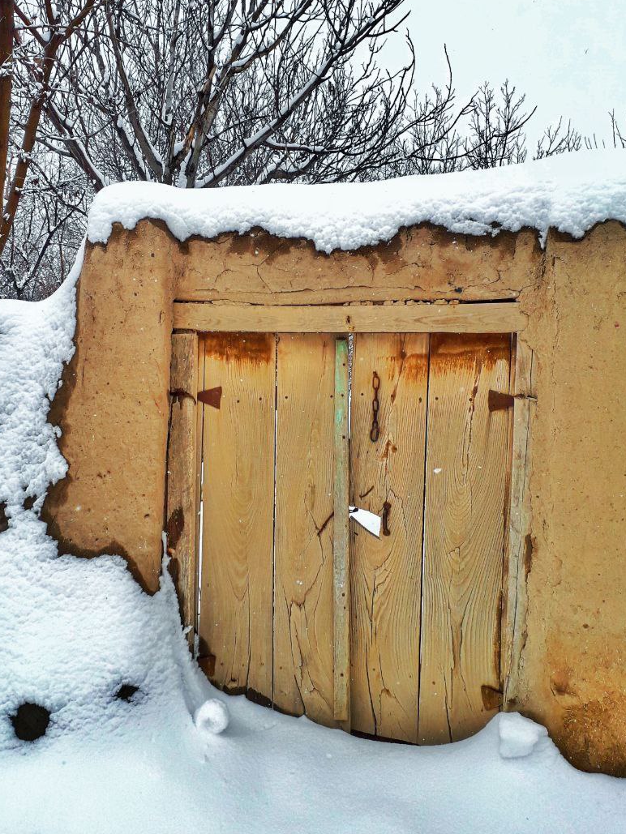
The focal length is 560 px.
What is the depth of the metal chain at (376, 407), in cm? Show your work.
Edges: (377, 373), (374, 442)
Real size ≈ 25.8 cm
Size in the image = √((377 − 374)² + (442 − 373)²) = 69 px
Depth = focal length × real size ÷ size in the image = 560 × 25.8 ÷ 69 = 209.4 cm
